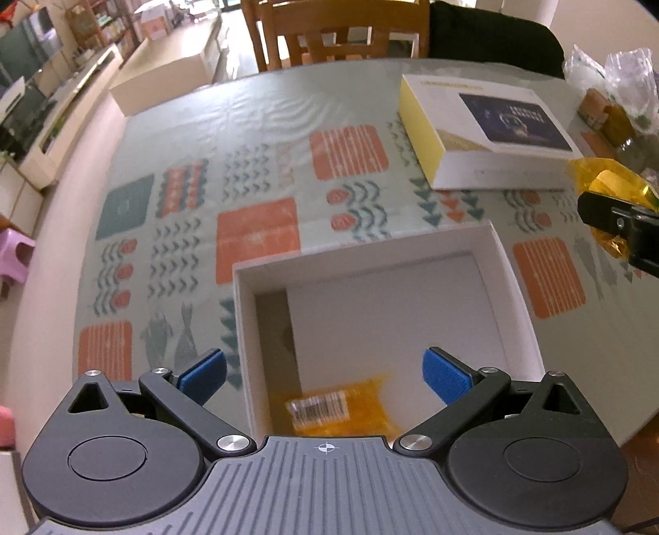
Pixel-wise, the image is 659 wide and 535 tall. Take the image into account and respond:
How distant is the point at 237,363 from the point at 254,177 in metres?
0.24

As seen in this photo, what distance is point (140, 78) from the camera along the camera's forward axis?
4.835 feet

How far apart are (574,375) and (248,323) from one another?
38.6cm

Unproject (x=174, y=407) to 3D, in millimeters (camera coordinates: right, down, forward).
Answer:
(-41, 37, 68)

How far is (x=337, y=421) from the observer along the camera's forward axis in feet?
0.72

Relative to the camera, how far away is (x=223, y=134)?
1.443 feet

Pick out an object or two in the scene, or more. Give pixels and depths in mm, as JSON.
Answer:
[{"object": "patterned tablecloth", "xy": [255, 235], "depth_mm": 363}, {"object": "open white box", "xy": [511, 272], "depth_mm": 244}]

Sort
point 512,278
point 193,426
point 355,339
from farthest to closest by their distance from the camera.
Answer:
point 355,339, point 512,278, point 193,426

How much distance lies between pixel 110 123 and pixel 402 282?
2373 mm

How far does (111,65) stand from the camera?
5.599ft

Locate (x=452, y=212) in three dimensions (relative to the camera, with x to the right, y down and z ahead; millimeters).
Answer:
(158, -71, 364)

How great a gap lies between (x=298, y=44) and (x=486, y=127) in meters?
0.53

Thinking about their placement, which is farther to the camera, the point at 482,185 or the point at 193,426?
the point at 482,185

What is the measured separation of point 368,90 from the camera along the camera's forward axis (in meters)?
0.48

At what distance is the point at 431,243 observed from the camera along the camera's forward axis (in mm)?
288

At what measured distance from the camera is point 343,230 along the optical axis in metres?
0.36

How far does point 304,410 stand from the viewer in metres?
0.23

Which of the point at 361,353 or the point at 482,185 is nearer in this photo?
the point at 361,353
